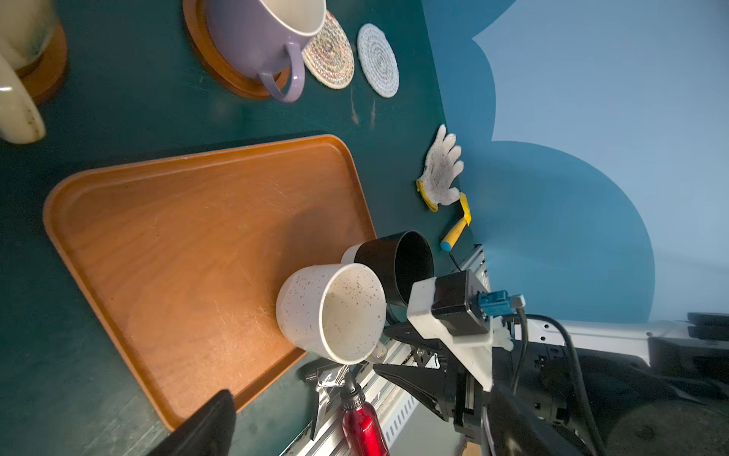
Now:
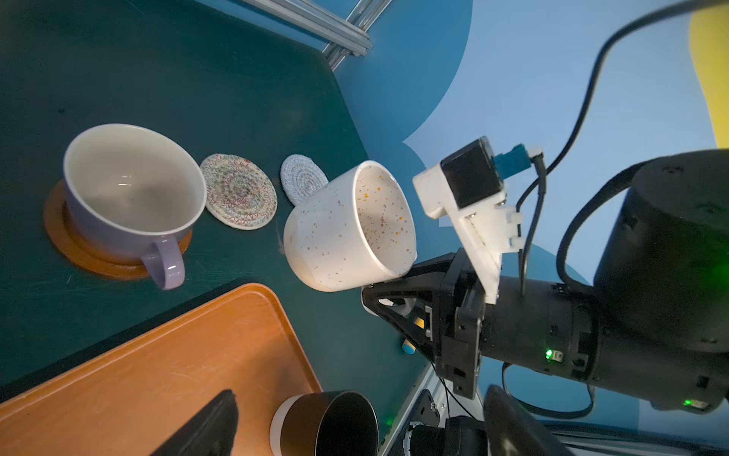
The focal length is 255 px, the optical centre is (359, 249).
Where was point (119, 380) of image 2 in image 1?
[240, 177]
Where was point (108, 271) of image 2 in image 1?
[230, 80]
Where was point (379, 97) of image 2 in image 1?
out of view
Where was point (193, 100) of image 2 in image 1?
out of view
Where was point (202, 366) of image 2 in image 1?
[295, 192]
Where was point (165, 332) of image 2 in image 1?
[270, 153]
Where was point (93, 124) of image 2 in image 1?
out of view
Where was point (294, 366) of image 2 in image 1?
[358, 222]
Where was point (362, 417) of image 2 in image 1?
[419, 264]
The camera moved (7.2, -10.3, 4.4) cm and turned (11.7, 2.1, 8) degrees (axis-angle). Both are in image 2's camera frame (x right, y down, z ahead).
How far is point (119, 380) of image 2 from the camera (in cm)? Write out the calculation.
Same point in image 1: (240, 177)
Lens distortion: small, but non-square pixels can throw off triangulation
Depth by eye ≈ 22.3 cm
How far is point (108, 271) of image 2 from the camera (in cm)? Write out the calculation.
Same point in image 1: (230, 80)
Lens distortion: small, but non-square pixels can throw off triangulation
Depth by eye ≈ 23.3 cm
